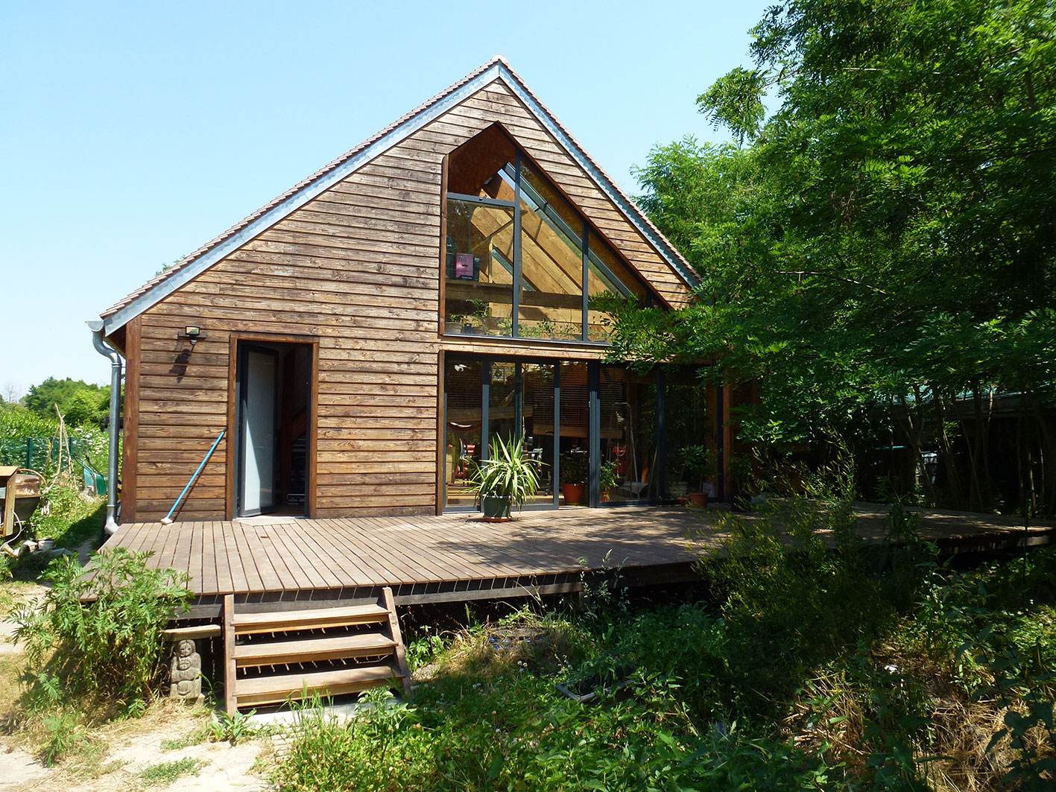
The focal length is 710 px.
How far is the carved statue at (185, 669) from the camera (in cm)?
421.9
